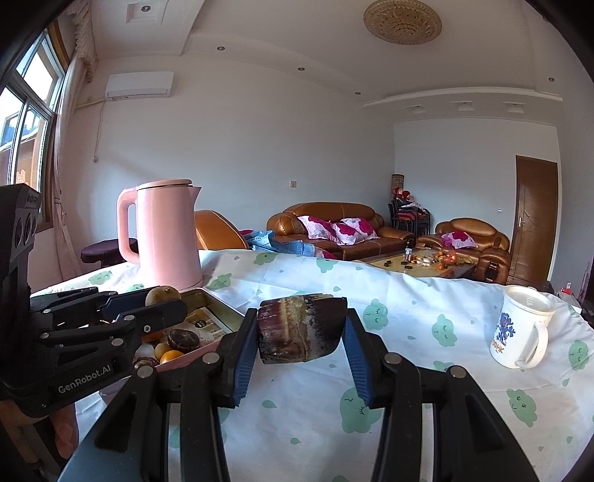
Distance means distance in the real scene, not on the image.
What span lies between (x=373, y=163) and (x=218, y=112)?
113.12 inches

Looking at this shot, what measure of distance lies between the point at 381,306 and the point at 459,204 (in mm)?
4085

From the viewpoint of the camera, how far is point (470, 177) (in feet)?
9.843

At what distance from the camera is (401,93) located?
9.292ft

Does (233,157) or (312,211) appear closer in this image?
(233,157)

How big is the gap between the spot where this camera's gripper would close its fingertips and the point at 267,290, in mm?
311

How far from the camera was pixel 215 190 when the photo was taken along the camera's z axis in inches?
95.32

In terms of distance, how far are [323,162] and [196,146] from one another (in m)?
1.866

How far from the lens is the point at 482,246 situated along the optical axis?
2539 mm

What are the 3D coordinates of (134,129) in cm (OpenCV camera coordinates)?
(-177.0, -134.5, 166.8)

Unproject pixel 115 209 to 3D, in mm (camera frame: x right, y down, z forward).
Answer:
(-1934, -483, 1769)

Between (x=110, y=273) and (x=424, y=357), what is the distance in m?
0.666

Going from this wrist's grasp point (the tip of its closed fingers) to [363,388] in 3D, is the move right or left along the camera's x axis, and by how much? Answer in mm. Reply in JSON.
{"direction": "right", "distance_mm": 22}

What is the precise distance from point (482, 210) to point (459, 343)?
158.39 inches

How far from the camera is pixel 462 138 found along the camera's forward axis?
2.944 m

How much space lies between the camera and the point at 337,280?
1.365ft

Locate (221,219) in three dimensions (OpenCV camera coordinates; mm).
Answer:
(-529, -242, 1469)

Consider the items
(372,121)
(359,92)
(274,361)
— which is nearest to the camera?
(274,361)

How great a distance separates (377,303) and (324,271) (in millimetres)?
118

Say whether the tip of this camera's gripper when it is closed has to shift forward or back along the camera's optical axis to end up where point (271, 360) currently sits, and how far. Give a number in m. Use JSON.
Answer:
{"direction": "back", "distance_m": 0.021}

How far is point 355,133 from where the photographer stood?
3468 millimetres

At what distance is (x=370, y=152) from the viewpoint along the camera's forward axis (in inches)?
148.39

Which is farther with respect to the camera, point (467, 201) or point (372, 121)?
point (372, 121)

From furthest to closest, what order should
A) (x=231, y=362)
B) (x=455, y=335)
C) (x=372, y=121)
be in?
(x=372, y=121)
(x=455, y=335)
(x=231, y=362)

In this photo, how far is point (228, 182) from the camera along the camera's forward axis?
8.189 feet

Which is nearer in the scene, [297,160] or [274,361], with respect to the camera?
[274,361]

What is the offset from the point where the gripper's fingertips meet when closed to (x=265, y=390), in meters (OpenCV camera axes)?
(-0.037, 0.104, 0.076)
